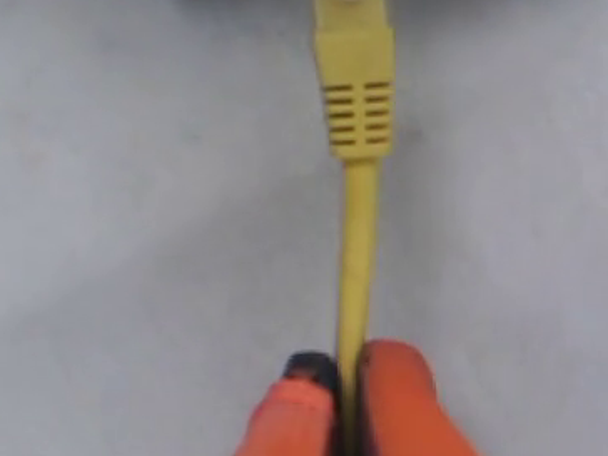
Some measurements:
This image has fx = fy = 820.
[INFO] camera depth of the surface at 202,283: 0.156 m
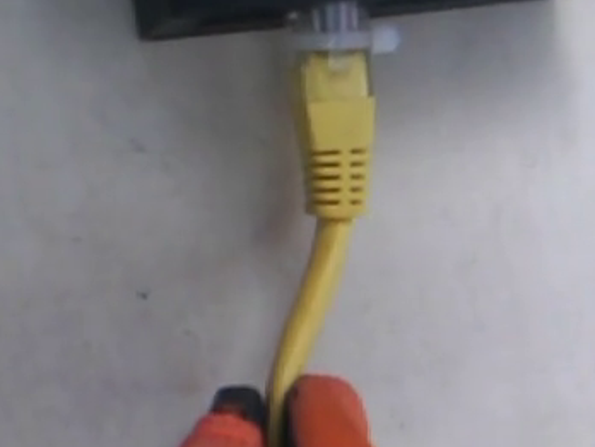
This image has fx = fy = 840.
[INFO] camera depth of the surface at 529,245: 0.162 m
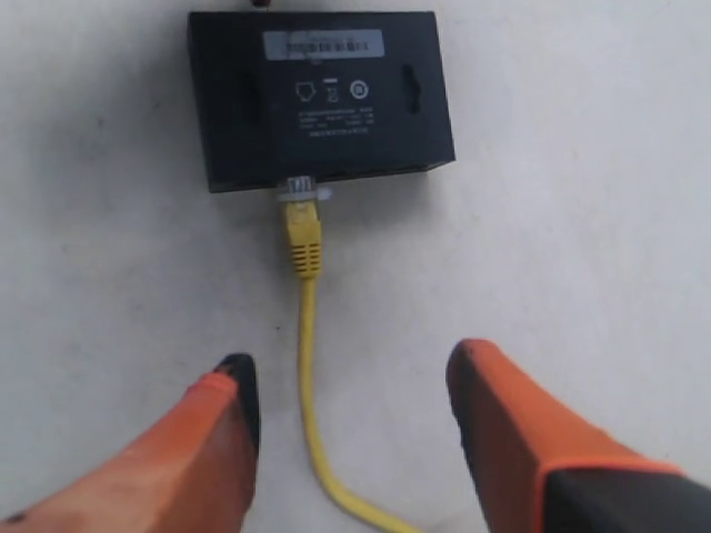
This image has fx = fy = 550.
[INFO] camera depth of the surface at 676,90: 0.249 m
